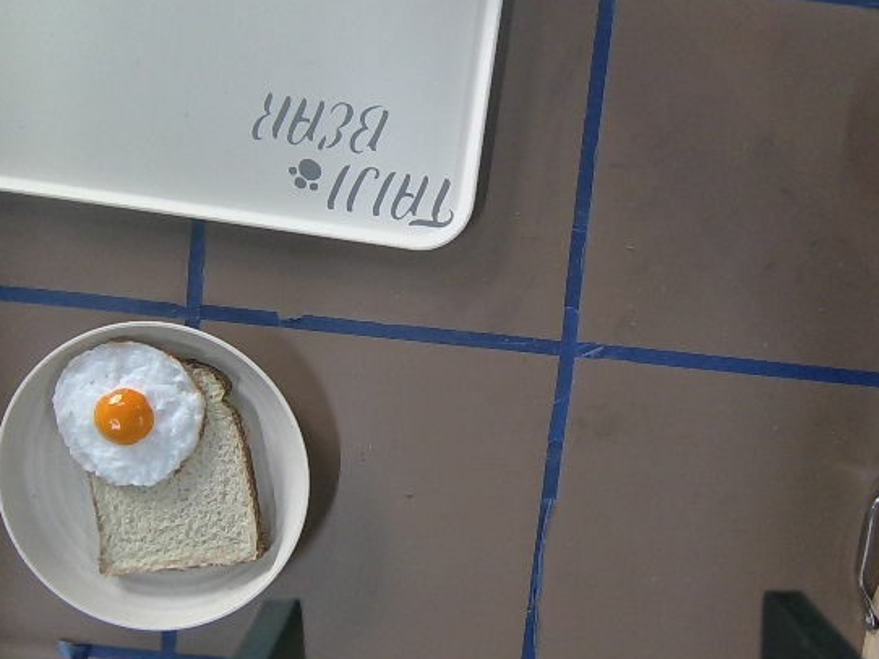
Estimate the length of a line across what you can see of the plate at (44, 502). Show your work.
Real size ≈ 19.8 cm
Opposite edges: (152, 322), (152, 628)
Size in the image = 628 − 322 = 306 px
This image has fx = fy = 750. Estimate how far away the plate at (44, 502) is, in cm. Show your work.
Distance = focal length × real size ÷ size in the image = 750 × 19.8 ÷ 306 = 48.5 cm
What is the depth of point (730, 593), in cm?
51.0
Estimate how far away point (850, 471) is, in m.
0.501
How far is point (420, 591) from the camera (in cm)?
50.8
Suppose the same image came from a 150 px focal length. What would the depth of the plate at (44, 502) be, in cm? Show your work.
Distance = focal length × real size ÷ size in the image = 150 × 19.8 ÷ 306 = 9.7 cm
